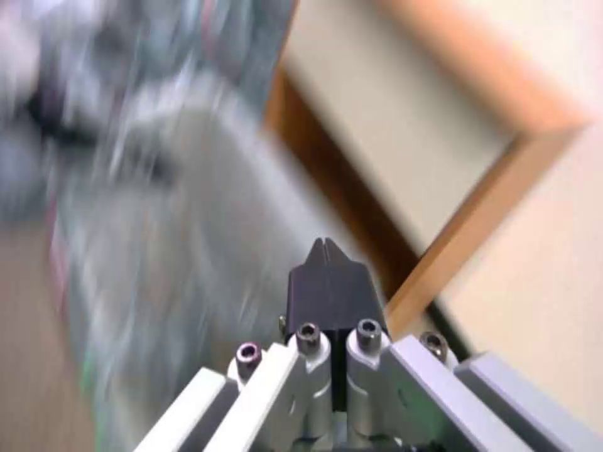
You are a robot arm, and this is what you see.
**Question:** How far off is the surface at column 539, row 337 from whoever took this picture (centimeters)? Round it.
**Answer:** 63 cm

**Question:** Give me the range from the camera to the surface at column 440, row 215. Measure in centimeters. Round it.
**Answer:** 41 cm

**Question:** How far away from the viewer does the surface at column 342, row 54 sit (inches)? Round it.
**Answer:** 19 in

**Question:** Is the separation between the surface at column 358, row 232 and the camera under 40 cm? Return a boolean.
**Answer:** false

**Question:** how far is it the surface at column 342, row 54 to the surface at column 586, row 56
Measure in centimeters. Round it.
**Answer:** 42 cm

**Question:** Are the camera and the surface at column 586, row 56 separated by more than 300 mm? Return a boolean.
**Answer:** true

